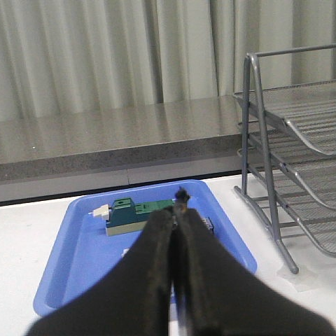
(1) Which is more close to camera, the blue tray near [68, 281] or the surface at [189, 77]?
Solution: the blue tray near [68, 281]
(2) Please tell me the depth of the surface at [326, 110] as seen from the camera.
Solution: around 1.9 ft
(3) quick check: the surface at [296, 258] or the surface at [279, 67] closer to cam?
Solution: the surface at [296, 258]
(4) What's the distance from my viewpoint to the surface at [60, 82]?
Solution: around 4.4 ft
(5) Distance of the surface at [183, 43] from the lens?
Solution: around 4.2 ft
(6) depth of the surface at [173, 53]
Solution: around 4.3 ft
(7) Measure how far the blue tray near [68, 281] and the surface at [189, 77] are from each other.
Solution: around 3.3 ft
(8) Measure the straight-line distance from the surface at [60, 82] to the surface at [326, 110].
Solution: around 3.4 ft
